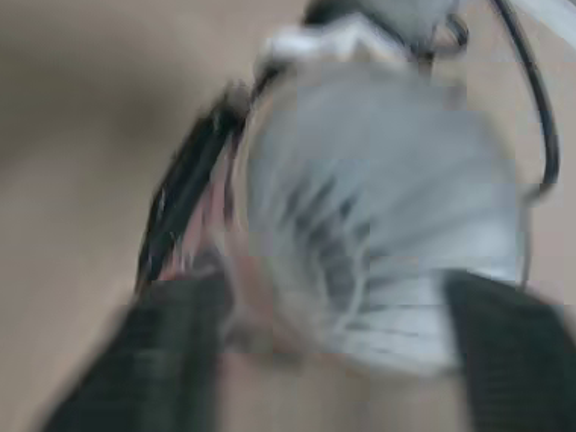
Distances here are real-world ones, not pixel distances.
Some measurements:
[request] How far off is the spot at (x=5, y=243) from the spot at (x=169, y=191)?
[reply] Around 8.2 cm.
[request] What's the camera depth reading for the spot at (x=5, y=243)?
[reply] Around 21.4 cm.
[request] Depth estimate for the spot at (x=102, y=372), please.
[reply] Around 6.5 cm.
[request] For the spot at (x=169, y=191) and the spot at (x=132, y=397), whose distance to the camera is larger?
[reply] The spot at (x=169, y=191).
